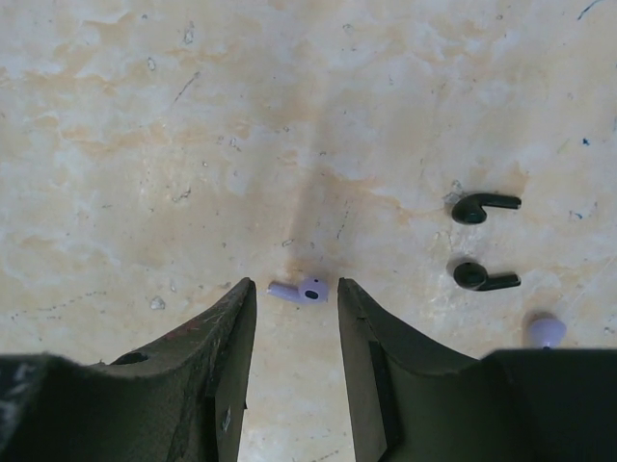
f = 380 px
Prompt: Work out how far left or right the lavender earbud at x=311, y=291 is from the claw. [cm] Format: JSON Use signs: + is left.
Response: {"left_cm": -0.6}

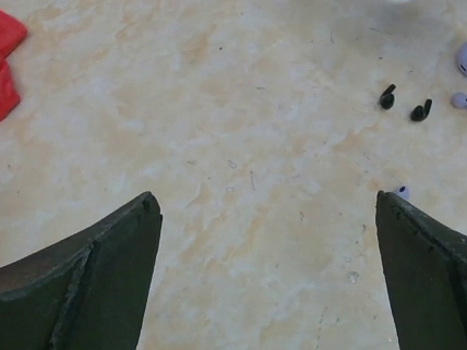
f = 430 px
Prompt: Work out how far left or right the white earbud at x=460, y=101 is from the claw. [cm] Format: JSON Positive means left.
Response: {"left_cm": -18.5}

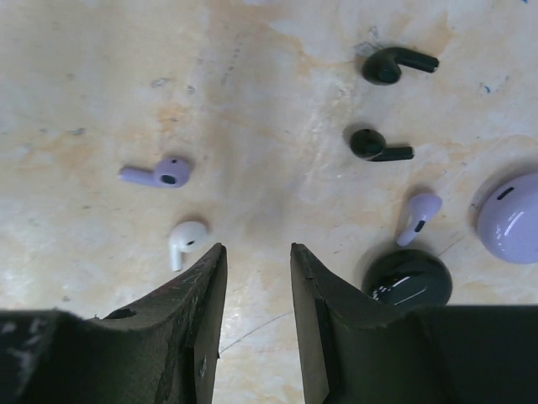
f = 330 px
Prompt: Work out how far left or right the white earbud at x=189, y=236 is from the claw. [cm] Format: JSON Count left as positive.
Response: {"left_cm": 3.7}

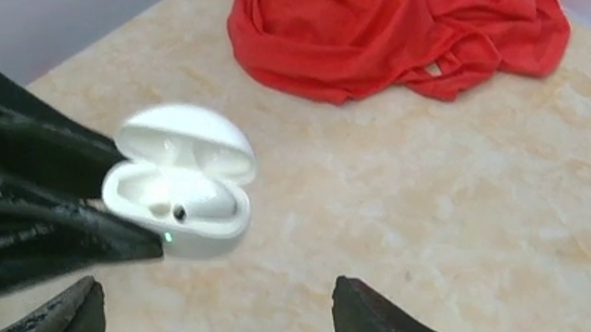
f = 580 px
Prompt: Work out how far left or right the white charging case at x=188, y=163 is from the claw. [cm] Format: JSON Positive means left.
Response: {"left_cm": 1.2}

